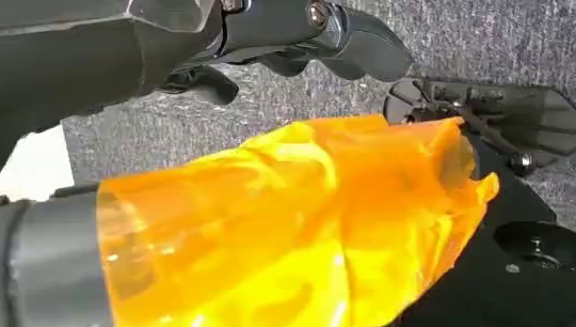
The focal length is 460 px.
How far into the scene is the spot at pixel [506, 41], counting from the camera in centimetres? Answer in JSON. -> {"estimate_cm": 46.4}
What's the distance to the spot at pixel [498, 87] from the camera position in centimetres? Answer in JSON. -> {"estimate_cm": 47.3}
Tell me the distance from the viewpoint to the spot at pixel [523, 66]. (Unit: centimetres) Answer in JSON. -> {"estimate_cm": 46.3}
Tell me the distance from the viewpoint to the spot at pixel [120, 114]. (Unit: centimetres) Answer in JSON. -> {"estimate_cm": 78.9}
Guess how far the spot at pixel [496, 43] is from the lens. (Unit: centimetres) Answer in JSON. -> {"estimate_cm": 46.9}
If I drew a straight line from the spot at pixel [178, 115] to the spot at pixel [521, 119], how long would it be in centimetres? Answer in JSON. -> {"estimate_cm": 48.2}
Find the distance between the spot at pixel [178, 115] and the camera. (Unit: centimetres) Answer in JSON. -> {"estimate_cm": 72.1}
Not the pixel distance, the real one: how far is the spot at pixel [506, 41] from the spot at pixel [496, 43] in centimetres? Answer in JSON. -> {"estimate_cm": 0.9}
